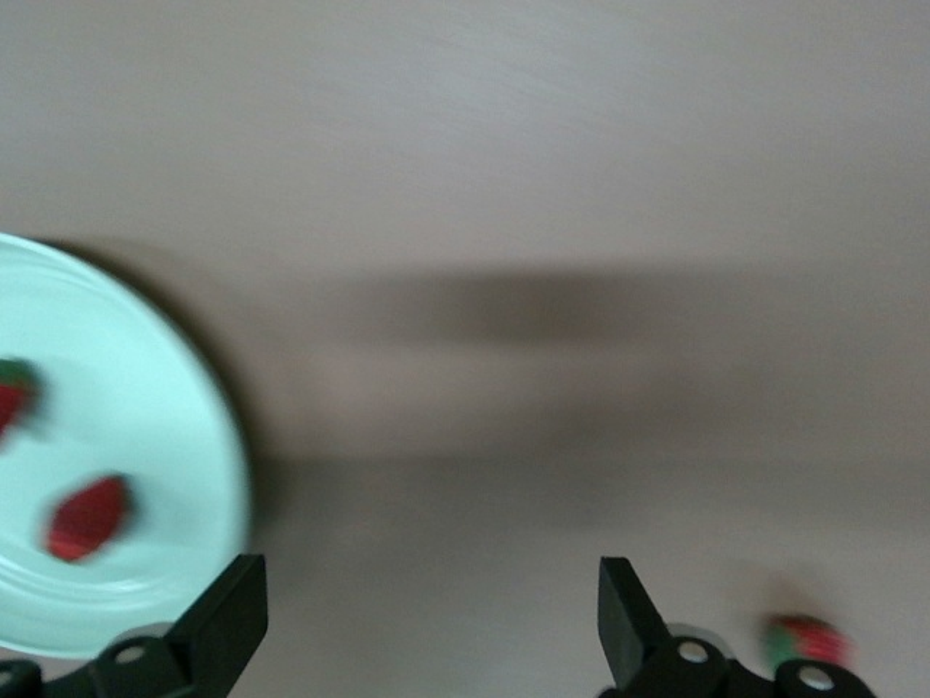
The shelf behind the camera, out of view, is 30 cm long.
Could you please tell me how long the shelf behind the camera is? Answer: The shelf behind the camera is 30 cm long.
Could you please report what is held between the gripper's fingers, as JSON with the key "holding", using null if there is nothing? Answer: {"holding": null}
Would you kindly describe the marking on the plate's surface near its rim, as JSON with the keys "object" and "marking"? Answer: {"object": "plate", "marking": "curved ridges following the rim"}
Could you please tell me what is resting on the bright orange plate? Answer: The plate is actually a pale mint or turquoise colour, and it has strawberries on it.
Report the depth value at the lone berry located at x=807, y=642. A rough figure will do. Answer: That's 0.24 meters.
